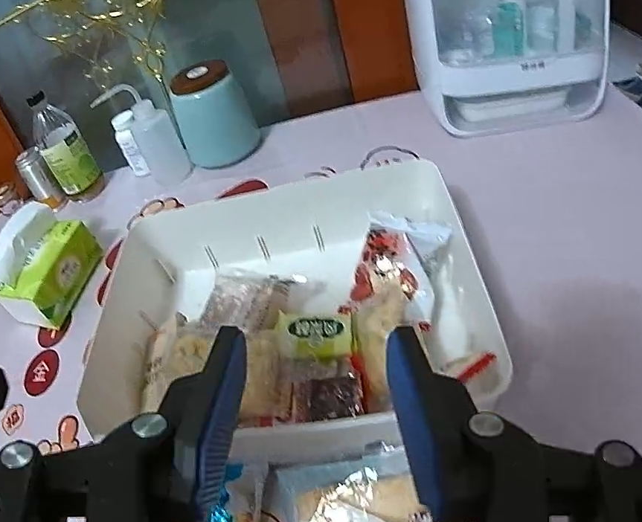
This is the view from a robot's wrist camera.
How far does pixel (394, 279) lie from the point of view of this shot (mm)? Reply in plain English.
Maybe 377 mm.
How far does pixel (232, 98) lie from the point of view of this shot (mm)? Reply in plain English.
Maybe 589 mm.
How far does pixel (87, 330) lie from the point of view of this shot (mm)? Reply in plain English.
Maybe 477 mm.
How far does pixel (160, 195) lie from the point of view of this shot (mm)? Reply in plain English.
Maybe 636 mm.
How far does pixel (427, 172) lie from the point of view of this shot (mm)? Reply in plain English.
Maybe 409 mm.
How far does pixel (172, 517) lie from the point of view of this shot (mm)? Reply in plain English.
Maybe 71 mm.
